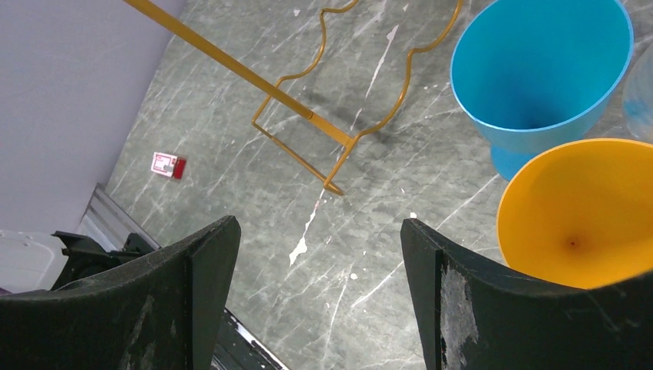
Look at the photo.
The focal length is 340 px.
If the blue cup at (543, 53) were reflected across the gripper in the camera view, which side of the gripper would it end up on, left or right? Left
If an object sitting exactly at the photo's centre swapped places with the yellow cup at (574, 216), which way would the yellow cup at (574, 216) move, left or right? Left
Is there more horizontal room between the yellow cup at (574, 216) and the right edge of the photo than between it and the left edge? No
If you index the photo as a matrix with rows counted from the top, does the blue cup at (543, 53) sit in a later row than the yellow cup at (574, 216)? No
